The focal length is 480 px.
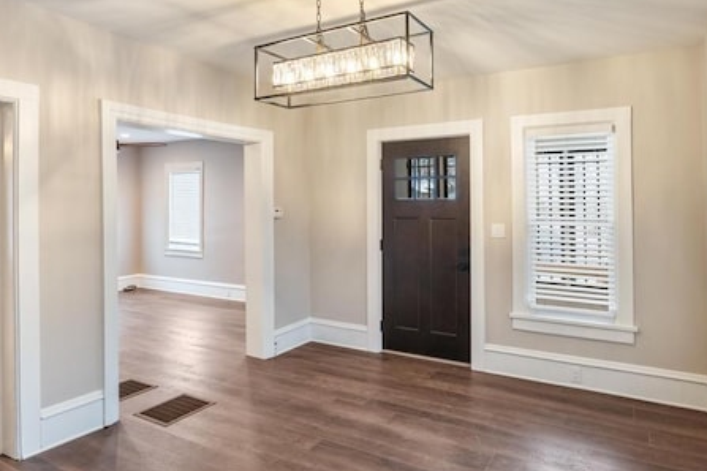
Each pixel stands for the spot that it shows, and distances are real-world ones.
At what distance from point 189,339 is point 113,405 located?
7.33 ft

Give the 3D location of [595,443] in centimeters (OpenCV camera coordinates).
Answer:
(150, 129, 289)

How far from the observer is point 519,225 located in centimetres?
398

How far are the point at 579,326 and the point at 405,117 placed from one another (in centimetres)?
240

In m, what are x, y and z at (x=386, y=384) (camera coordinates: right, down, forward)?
(0.29, 1.23, 3.99)

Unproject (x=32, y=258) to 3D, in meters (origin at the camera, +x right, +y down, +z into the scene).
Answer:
(-1.87, 0.13, 3.01)

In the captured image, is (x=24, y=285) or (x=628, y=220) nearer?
(x=24, y=285)

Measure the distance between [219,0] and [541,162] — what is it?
2.66 metres

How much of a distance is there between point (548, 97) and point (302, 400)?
10.1ft

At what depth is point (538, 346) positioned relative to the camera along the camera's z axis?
156 inches

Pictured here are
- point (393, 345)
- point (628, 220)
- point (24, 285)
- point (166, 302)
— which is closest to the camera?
point (24, 285)

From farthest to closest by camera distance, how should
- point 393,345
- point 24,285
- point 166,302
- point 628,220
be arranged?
point 166,302, point 393,345, point 628,220, point 24,285

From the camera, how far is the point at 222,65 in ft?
13.3

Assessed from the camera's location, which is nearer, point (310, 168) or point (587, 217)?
point (587, 217)

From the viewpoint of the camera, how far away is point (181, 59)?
3841mm

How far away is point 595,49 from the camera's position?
11.2 ft

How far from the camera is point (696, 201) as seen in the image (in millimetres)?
3294

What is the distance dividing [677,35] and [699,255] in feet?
5.08

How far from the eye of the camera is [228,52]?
375cm

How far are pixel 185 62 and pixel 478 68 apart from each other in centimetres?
235

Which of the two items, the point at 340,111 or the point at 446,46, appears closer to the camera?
the point at 446,46

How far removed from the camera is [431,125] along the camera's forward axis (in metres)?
4.38

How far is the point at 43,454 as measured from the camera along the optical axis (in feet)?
9.97
